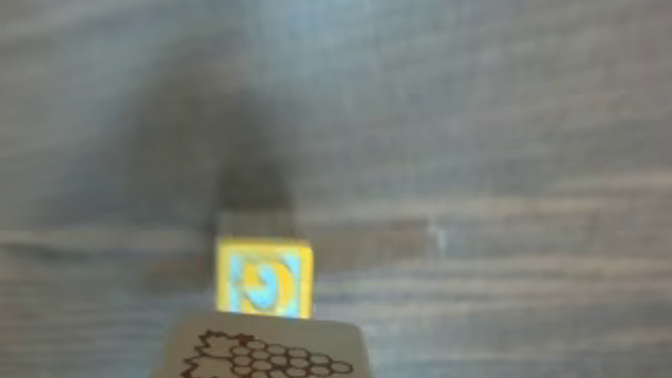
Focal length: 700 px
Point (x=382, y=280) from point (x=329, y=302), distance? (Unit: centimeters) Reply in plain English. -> distance from point (x=382, y=280) to point (x=329, y=302) is roughly 2.3 centimeters
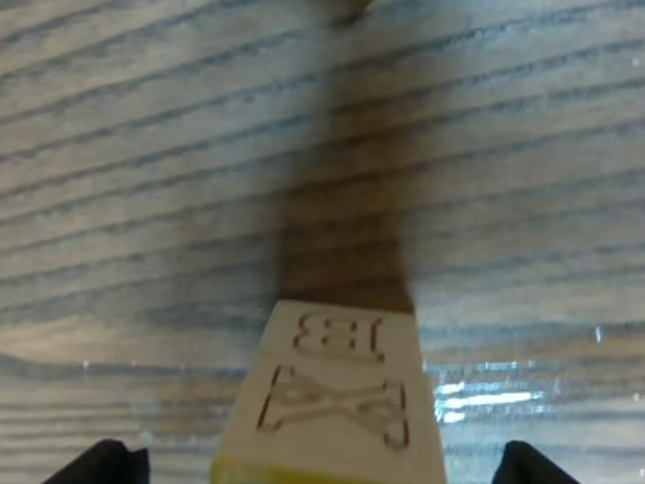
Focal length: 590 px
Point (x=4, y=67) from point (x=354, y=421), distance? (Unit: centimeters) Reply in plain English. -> distance from point (x=4, y=67) to point (x=354, y=421) is roughly 10.1 centimeters
